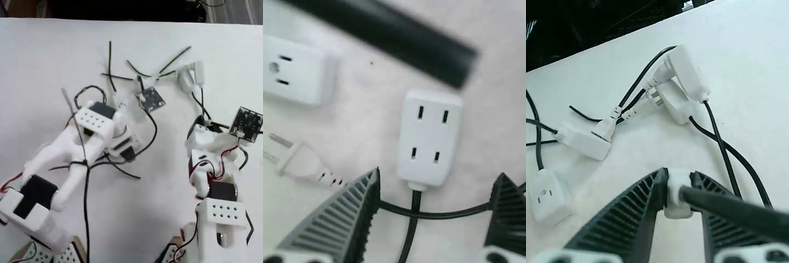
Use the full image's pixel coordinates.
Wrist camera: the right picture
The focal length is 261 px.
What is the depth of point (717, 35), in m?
0.336
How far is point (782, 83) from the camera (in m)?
0.269
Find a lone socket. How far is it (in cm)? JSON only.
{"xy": [547, 198], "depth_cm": 23.4}
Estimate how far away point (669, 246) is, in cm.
20.7
